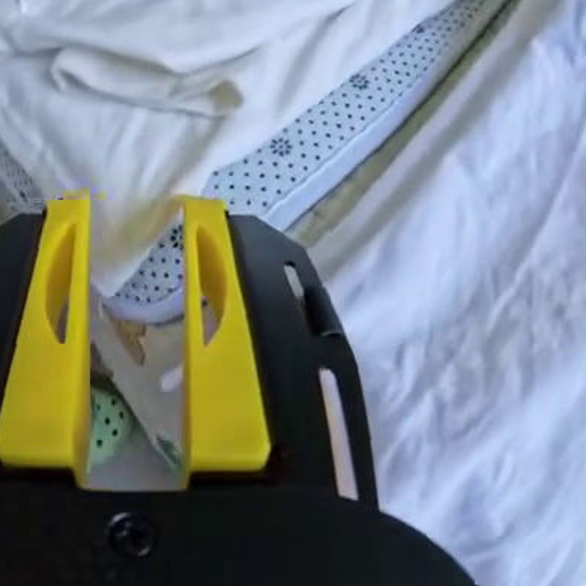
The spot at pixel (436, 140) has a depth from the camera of 0.223 m.
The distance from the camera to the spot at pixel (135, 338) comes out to 0.219 m.
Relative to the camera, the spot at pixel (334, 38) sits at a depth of 0.232 m.
